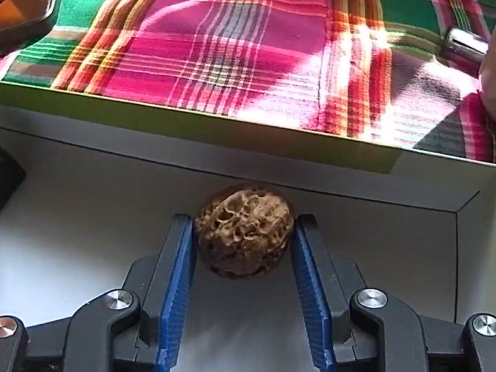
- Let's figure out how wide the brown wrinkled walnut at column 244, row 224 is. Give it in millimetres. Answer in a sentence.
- The brown wrinkled walnut at column 244, row 224 has a width of 28 millimetres.
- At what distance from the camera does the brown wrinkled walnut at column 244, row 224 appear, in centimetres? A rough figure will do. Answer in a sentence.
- Relative to the camera, the brown wrinkled walnut at column 244, row 224 sits at a depth of 10 centimetres.
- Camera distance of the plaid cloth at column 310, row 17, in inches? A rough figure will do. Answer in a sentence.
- From where the picture was taken, the plaid cloth at column 310, row 17 is about 8 inches away.
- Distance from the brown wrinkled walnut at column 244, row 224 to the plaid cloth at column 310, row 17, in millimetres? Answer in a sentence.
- From the plaid cloth at column 310, row 17 to the brown wrinkled walnut at column 244, row 224 it is 134 millimetres.
